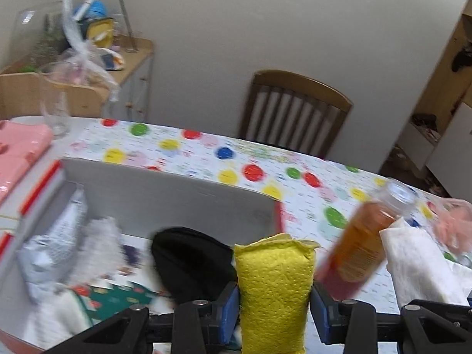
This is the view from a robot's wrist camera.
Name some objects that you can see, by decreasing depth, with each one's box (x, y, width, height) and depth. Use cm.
wooden cabinet: [397, 122, 37, 49], 270.1 cm
brown wooden chair: [239, 70, 113, 88], 121.5 cm
wooden cabinet: [106, 55, 47, 67], 80.6 cm
clear drinking glass: [38, 62, 39, 76], 44.3 cm
black cloth: [151, 227, 86, 77], 24.4 cm

